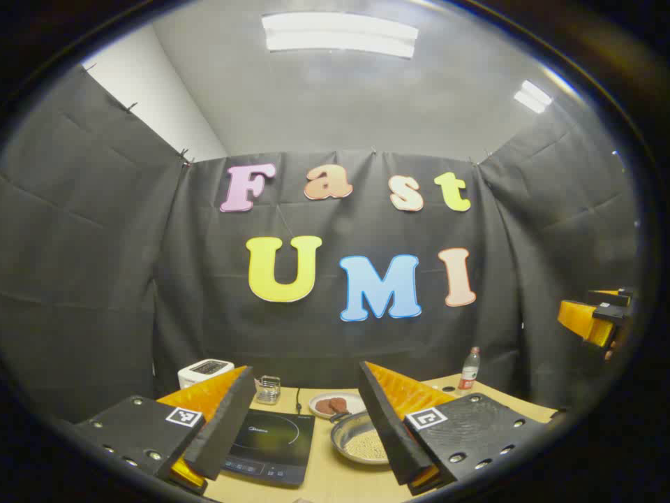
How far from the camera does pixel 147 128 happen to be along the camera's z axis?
30.78 inches

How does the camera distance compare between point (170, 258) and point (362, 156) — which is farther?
point (362, 156)

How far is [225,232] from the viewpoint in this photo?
3.380ft

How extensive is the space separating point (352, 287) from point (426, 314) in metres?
0.397

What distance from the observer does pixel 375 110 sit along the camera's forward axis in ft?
6.474

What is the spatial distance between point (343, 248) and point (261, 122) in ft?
7.057

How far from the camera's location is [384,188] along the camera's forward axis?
1.160m

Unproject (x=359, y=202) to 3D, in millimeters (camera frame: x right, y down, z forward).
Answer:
(131, -282, 1120)

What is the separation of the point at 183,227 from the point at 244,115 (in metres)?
1.853

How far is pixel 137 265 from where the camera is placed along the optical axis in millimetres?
767

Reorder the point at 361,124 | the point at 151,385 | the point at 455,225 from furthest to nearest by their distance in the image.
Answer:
the point at 361,124, the point at 455,225, the point at 151,385

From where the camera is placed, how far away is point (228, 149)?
8.011ft

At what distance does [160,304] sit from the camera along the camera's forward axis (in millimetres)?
858

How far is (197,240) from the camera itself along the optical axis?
1.008 m

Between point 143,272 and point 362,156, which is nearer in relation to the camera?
point 143,272

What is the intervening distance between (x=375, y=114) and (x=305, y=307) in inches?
92.90

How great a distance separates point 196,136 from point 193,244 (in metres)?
1.601

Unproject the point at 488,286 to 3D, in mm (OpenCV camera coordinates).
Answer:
(833, 205, 984)

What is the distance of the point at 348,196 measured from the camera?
3.701 feet

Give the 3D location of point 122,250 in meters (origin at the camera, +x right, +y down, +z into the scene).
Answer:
(-0.974, -0.013, 0.681)

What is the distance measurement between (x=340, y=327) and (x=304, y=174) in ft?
3.036

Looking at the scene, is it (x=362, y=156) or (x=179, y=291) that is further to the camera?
(x=362, y=156)

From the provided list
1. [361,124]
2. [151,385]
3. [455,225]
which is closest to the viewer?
[151,385]
